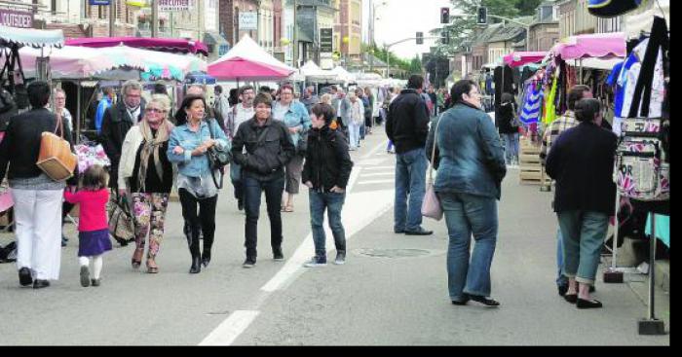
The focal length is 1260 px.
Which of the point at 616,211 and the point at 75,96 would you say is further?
the point at 75,96

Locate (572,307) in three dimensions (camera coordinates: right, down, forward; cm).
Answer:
(184, 103, 1002)

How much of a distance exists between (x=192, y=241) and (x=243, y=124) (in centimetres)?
143

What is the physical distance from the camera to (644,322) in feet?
28.9

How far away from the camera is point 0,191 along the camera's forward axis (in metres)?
15.1

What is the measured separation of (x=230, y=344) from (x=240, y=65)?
17.9 meters

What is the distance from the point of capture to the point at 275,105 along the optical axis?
61.1ft

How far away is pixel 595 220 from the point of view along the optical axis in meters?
9.98

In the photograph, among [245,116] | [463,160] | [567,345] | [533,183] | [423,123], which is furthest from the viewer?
[533,183]

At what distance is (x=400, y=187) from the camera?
15680 millimetres

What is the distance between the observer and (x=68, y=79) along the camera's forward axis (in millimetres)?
22812

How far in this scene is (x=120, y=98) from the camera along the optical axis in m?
15.3

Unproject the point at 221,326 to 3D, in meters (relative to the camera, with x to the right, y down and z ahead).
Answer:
(-0.86, 1.06, 9.07)

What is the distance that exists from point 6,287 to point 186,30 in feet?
164

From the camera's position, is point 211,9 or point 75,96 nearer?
point 75,96

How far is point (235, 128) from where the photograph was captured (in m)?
18.9

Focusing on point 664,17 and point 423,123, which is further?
point 423,123

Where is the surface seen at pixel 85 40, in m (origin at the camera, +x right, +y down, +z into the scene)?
(-4.87, -2.63, 24.05)

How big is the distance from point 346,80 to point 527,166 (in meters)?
28.5

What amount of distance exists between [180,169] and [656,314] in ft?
15.7

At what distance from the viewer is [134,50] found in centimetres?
2039

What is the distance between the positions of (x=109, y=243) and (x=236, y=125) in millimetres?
7584

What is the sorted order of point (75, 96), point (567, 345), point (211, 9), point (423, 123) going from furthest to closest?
point (211, 9) → point (75, 96) → point (423, 123) → point (567, 345)
